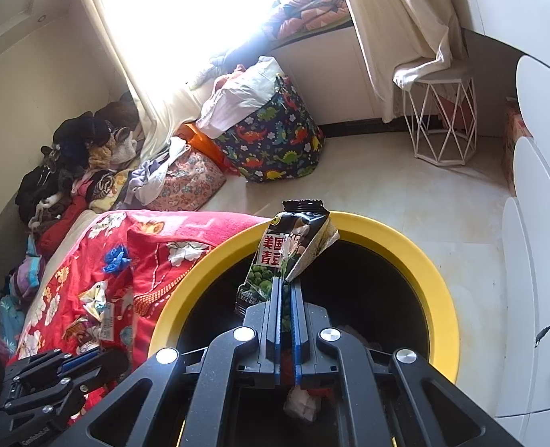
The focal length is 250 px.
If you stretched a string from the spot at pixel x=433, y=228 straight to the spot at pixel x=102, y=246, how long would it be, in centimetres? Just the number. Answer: 101.5
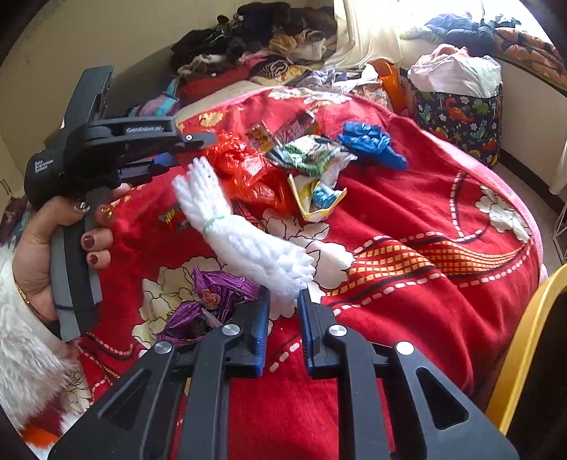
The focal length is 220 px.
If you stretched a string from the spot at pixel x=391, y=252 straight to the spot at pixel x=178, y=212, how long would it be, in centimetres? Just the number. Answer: 18.9
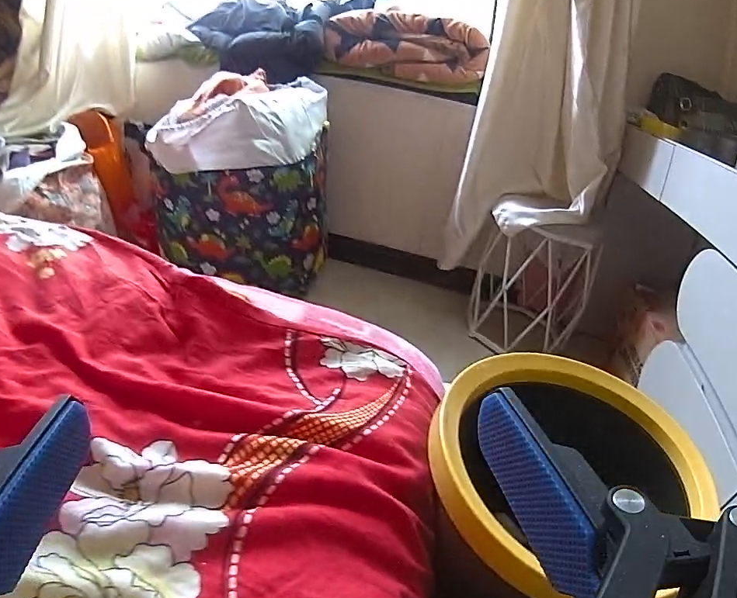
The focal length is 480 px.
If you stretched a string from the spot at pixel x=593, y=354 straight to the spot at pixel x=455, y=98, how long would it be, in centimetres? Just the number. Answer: 93.2
